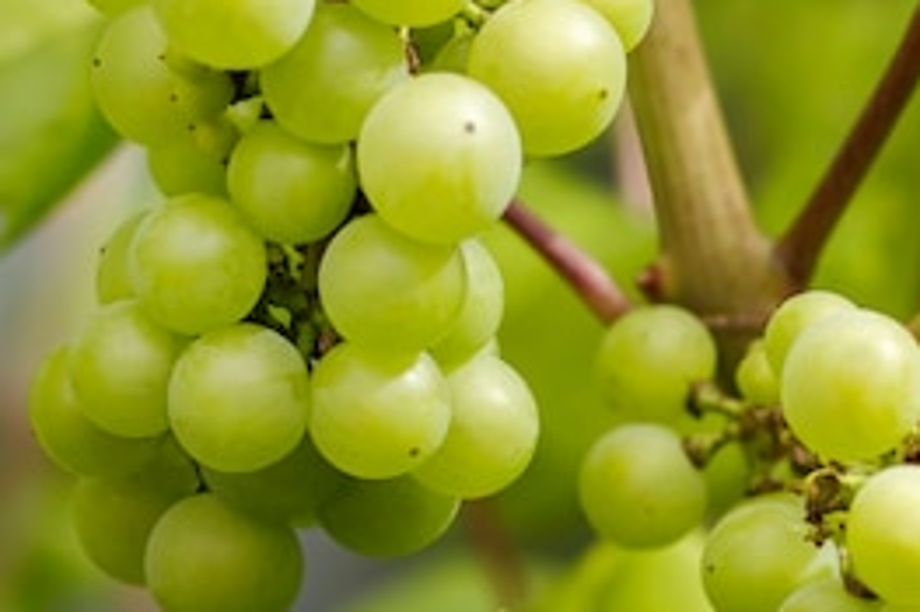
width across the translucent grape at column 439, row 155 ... 0.015 meters
